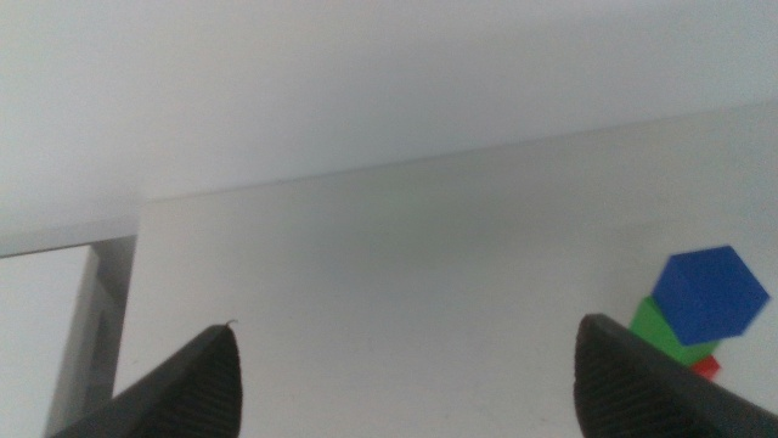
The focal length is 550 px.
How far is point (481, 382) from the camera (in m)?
0.518
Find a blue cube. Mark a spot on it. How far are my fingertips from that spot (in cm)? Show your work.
Where the fingertips would meet: pixel (406, 362), depth ~ 11.9 cm
Blue cube: pixel (712, 292), depth ~ 39.4 cm
Ahead = object depth - fingertip depth = 39.4 - 11.9 = 27.5 cm
Right of the fingertips ~ 22.7 cm
Down from the fingertips ~ 2.1 cm
Straight-line distance = sqrt(ahead**2 + right**2 + down**2) = sqrt(27.5**2 + 22.7**2 + 2.1**2) = 35.7 cm
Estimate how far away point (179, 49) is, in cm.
55.6
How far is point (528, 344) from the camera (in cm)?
54.0
